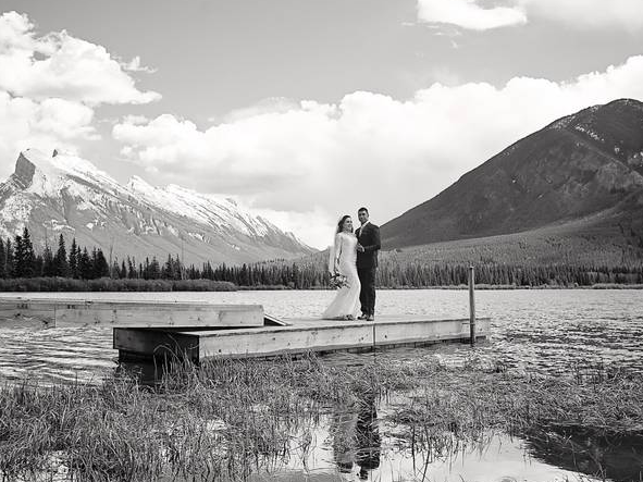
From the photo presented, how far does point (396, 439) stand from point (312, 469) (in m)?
1.85

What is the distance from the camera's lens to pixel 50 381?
13319 mm

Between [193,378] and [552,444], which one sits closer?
[552,444]

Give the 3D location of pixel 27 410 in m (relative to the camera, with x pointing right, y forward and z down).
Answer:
(-4.21, 9.23, 2.45)

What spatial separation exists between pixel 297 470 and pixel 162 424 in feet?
8.47

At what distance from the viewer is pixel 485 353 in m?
19.9

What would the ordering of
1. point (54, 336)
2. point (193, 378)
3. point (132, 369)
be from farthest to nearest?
point (54, 336), point (132, 369), point (193, 378)

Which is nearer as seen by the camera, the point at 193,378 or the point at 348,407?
the point at 348,407

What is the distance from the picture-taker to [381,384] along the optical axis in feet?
41.7

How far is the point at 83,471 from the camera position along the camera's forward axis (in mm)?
6687

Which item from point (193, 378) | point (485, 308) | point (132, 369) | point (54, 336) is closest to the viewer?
point (193, 378)

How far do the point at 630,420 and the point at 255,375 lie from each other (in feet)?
23.5

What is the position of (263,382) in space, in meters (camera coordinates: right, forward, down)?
(-1.13, 12.56, 2.82)

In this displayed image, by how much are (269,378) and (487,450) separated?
20.9ft

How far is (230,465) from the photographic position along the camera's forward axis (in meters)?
6.85

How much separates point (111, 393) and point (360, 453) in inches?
208

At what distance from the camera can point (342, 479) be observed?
645 centimetres

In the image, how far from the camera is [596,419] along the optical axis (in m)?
9.63

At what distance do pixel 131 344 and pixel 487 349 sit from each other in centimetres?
1140

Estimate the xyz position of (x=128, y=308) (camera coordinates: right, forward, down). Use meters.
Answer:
(-4.08, 13.58, 1.45)

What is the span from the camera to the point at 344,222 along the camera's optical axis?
759 inches

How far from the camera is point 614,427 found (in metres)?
9.09

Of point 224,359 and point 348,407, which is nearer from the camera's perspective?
point 348,407
